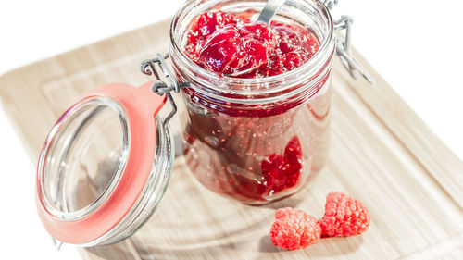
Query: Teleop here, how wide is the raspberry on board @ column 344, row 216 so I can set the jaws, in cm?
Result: 2.1 cm
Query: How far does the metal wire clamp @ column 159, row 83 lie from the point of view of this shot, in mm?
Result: 449 mm
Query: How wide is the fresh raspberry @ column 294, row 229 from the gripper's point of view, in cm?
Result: 1.9 cm
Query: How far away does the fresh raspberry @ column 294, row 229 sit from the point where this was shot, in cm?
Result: 46.5 cm
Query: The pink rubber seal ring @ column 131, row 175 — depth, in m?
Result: 0.446 m
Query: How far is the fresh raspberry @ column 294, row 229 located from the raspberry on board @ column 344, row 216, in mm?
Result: 26 mm
